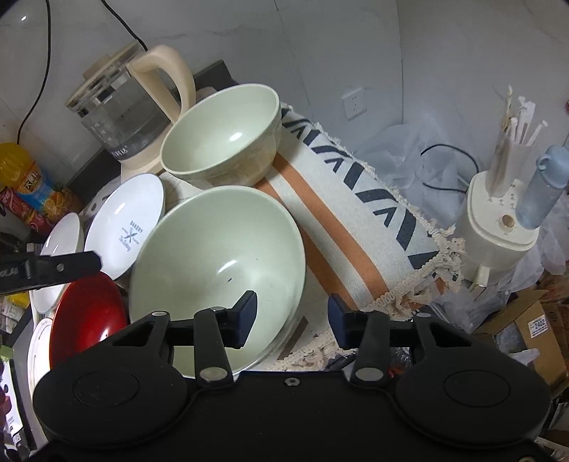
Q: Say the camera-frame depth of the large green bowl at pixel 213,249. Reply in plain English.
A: Roughly 25.2 cm from the viewpoint.
